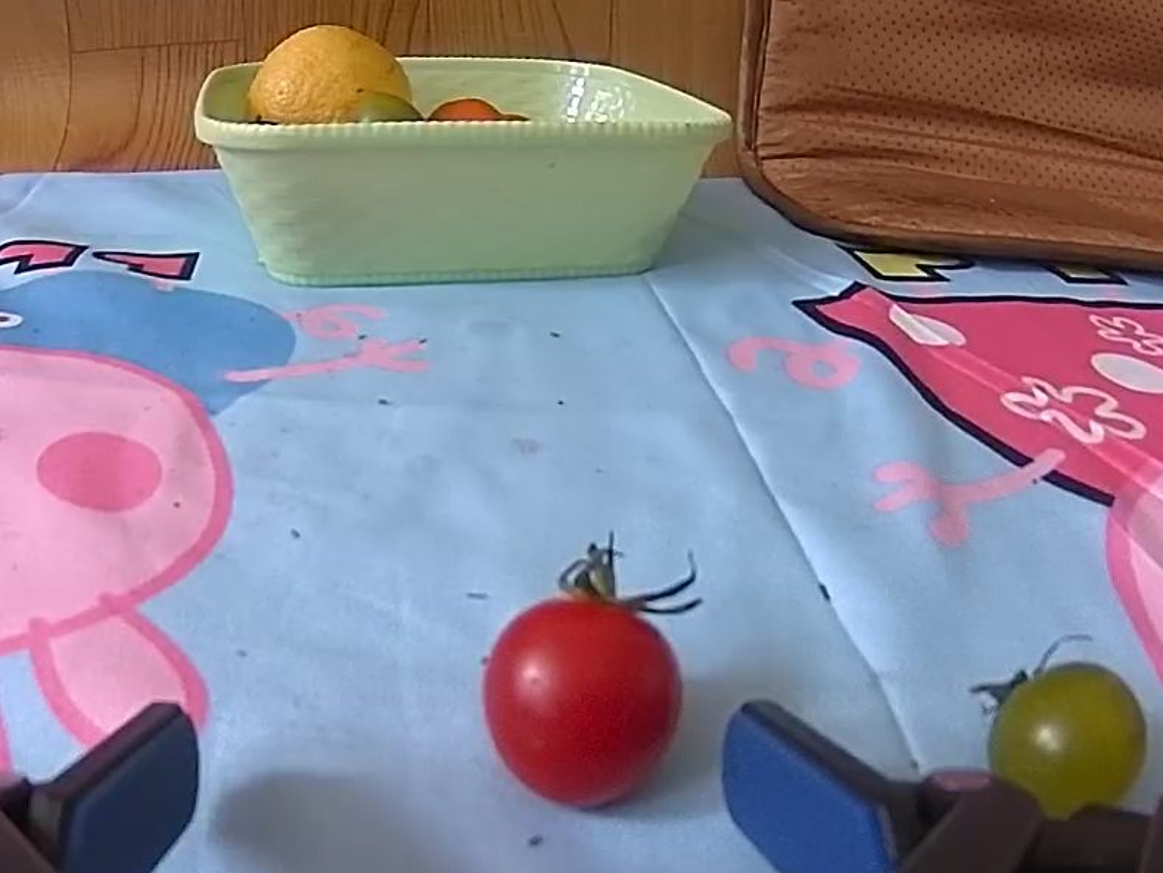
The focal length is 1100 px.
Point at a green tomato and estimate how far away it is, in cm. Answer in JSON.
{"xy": [1066, 735], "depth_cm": 14.7}
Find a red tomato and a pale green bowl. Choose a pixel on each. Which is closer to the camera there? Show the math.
Red tomato: at (578, 701), depth ≈ 14.9 cm
Pale green bowl: at (465, 190), depth ≈ 31.7 cm
Comparison: 14.9 < 31.7
Closer: red tomato
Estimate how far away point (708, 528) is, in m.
0.223
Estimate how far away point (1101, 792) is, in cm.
14.5
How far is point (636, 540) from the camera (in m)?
0.220
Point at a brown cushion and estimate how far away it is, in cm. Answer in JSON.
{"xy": [1036, 30], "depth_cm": 48.2}
